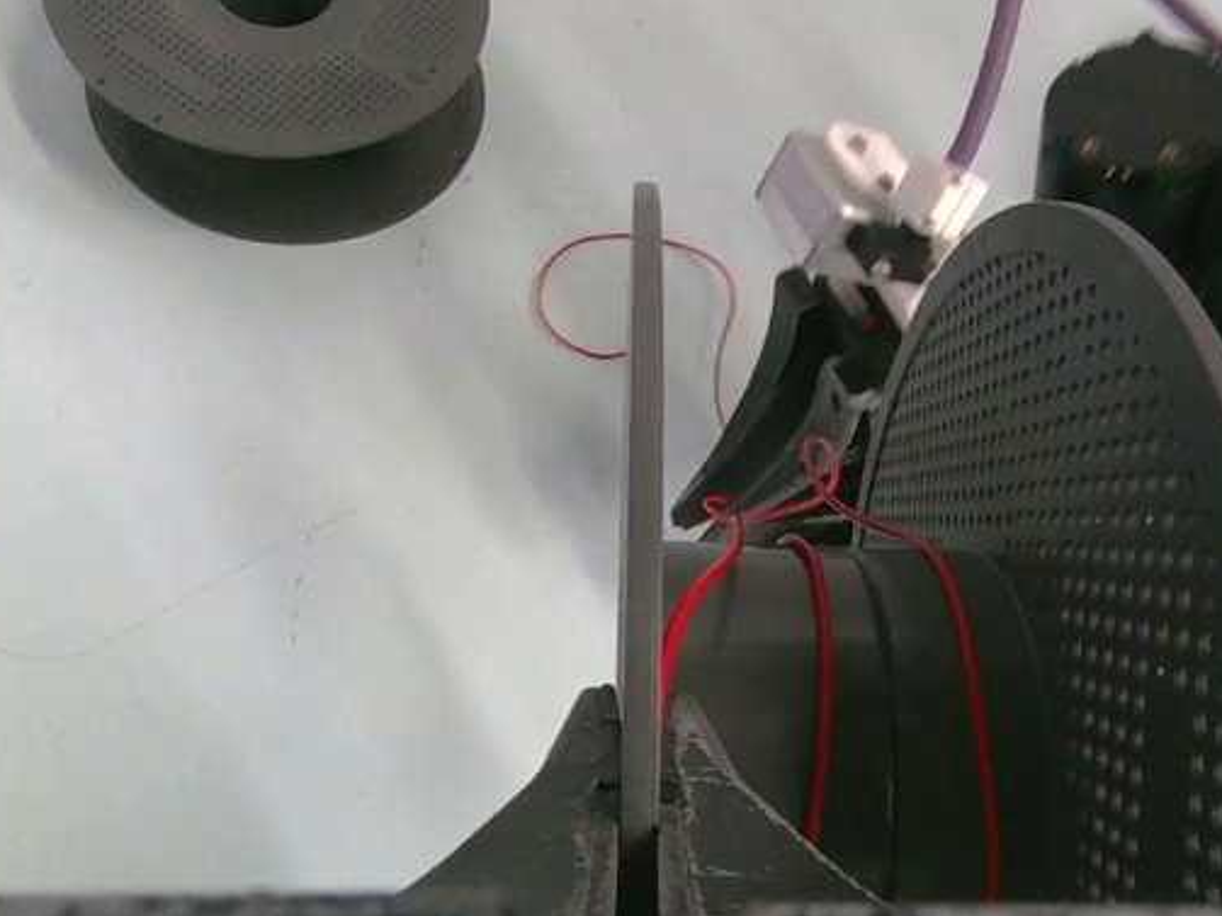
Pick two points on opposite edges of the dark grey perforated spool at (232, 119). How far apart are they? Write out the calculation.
True size ≈ 18.9 cm
Edge pixels: (93, 119), (479, 119)
Size in the image = 479 − 93 = 386 px
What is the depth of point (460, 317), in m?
0.519
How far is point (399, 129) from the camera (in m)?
0.470
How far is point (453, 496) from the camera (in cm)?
48.7
